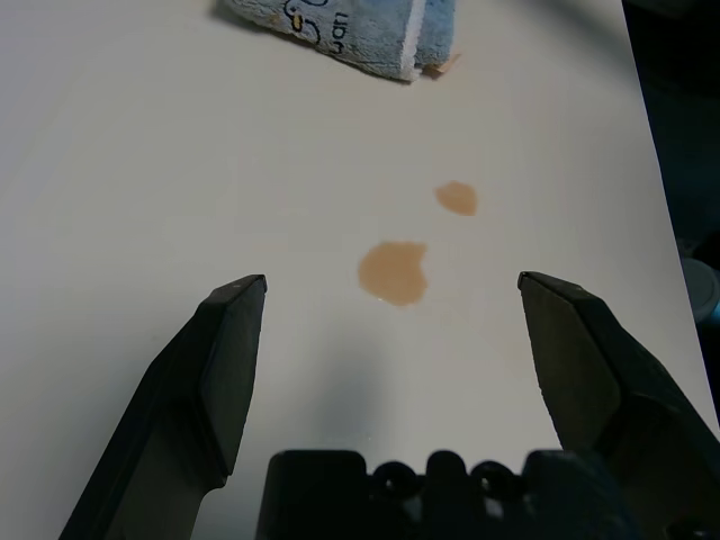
<question>What is the distance between the camera and the point at (x=545, y=106)? Report lengths in cm. A rough figure will do. Use a full sentence.</question>
<answer>Relative to the camera, the point at (x=545, y=106) sits at a depth of 34 cm.</answer>
<question>The point at (x=309, y=159) is how far from the camera? Report lengths in cm. A rough figure will do. Use a full sentence.</question>
<answer>Looking through the camera, the point at (x=309, y=159) is about 26 cm away.</answer>
<question>What depth would a depth sensor at the camera report for the point at (x=165, y=96)? Report lengths in cm. A rough figure will do. Use a full sentence.</question>
<answer>By my estimate, the point at (x=165, y=96) is 26 cm from the camera.</answer>
<question>I want to know how far the point at (x=213, y=48) is from the camera. Report lengths in cm. A rough figure will do. Use a full sentence.</question>
<answer>The point at (x=213, y=48) has a depth from the camera of 29 cm.</answer>
